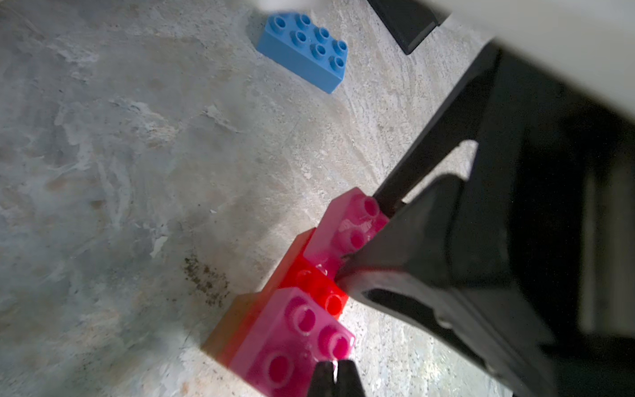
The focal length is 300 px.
Query: Depth-wise, the spot at column 48, row 390 or the spot at column 400, row 106: which comes first?
Result: spot at column 48, row 390
Query: For this image, determine the depth of the spot at column 166, row 151. Report lengths in metres. Round it. Leave out the unit.
Result: 0.17
Query: Where along the depth axis is the spot at column 104, row 264, counting from the camera? Report lengths in metres. Round it. Leave out the unit.
Result: 0.15
Query: Tell me how far into the scene the spot at column 138, row 376 sits, measured from the camera. Report lengths in metres. Round it. Leave out the unit.
Result: 0.14
